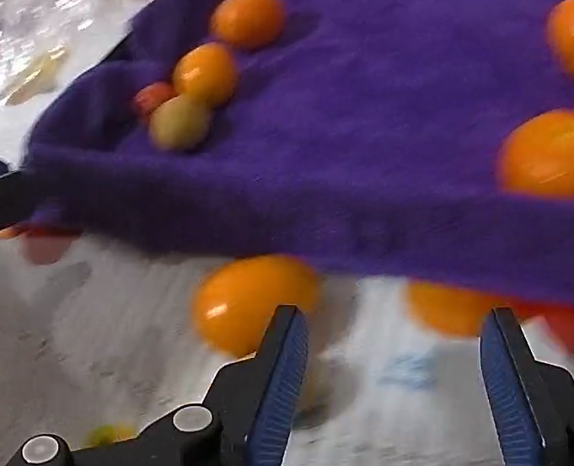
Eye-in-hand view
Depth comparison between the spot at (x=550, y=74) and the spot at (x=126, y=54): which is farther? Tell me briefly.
The spot at (x=126, y=54) is the more distant one.
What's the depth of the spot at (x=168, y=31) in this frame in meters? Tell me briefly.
Its depth is about 0.304 metres.
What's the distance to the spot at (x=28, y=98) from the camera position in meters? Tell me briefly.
0.364 metres, roughly.
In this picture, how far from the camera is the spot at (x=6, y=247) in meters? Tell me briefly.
Around 0.256 metres.
